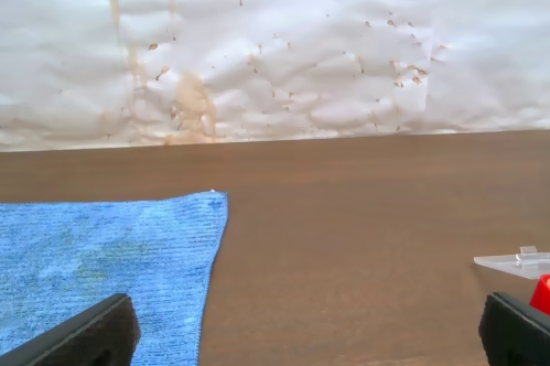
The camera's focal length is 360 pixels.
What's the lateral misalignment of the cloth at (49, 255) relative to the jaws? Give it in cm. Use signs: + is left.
+27

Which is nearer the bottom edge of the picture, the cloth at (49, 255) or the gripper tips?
the gripper tips

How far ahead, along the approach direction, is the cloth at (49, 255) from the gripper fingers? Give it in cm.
21

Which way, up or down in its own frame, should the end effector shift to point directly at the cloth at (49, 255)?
down

